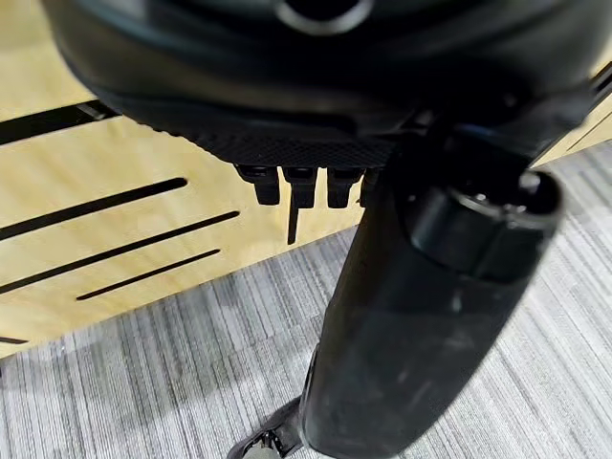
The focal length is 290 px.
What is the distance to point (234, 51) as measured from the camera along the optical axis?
4.1 centimetres

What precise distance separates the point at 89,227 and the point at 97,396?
46.5 centimetres

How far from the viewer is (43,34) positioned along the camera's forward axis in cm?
13.8

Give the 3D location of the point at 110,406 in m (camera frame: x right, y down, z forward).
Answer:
(-0.405, 0.319, 0.562)

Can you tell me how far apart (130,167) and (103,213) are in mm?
69

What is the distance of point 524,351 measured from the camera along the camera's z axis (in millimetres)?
678

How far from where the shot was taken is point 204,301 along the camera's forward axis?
0.652 m

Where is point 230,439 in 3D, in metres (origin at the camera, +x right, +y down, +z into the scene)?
(-0.169, 0.375, 0.554)

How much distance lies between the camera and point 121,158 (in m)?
0.236

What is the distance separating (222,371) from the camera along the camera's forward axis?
23.65 inches

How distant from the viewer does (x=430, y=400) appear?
0.211ft

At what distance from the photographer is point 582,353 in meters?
0.690

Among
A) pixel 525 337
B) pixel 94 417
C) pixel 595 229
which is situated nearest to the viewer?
pixel 94 417

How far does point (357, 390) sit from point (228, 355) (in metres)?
0.615

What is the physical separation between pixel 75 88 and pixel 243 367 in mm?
561

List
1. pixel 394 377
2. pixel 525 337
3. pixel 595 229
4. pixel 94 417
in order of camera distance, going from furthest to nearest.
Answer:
pixel 595 229 → pixel 525 337 → pixel 94 417 → pixel 394 377

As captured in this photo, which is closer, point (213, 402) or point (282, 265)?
point (213, 402)

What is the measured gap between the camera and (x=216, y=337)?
0.626 meters

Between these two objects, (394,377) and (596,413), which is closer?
(394,377)

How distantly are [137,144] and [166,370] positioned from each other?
1.717 ft

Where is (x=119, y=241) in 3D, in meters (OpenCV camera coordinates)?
(-0.231, 0.000, 0.335)

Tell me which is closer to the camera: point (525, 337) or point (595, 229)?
point (525, 337)

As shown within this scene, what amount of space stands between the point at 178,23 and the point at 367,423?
0.293 feet
